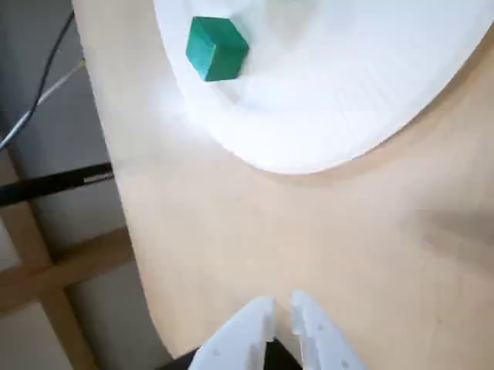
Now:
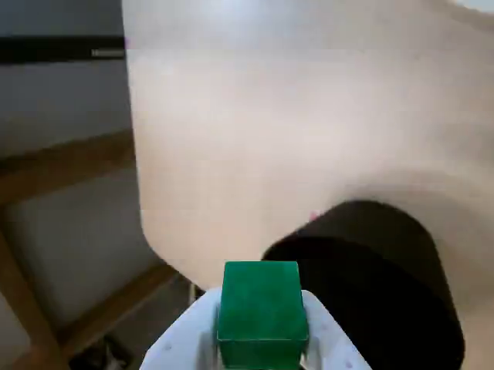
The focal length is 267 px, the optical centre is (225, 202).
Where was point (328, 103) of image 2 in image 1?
[196, 224]
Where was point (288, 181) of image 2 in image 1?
[199, 289]
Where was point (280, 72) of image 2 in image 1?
[168, 197]
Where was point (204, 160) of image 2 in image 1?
[155, 262]
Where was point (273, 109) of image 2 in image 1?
[173, 225]
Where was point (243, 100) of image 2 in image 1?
[158, 216]
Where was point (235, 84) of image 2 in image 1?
[152, 203]
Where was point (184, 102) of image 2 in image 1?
[134, 213]
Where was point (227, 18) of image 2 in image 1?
[137, 156]
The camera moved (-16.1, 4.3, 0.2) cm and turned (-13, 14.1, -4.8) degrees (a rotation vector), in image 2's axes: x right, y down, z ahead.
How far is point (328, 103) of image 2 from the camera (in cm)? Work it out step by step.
Same point in image 1: (196, 224)
Lens distortion: small
With the camera's turn undone = (196, 224) rotated by (13, -14.1, 4.8) degrees = (126, 157)
Disparity in x = 126 - 328 = -202 px
Pixels from centre = 126 - 225 = -99 px
Depth = (focal length · move right - pixels from centre · move ahead) / disparity = (267 · (-16.1) - (-99) · 0.2) / (-202) = (-4298.7 - (-19.8)) / (-202) = -4278.9 / (-202) = 21.2 cm
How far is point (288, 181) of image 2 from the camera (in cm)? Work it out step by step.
Same point in image 1: (199, 289)
Lens distortion: small
With the camera's turn undone = (199, 289) rotated by (13, -14.1, 4.8) degrees = (127, 223)
Disparity in x = 127 - 288 = -161 px
Pixels from centre = 127 - 225 = -98 px
Depth = (focal length · move right - pixels from centre · move ahead) / disparity = (267 · (-16.1) - (-98) · 0.2) / (-161) = (-4298.7 - (-19.6)) / (-161) = -4279.1 / (-161) = 26.6 cm
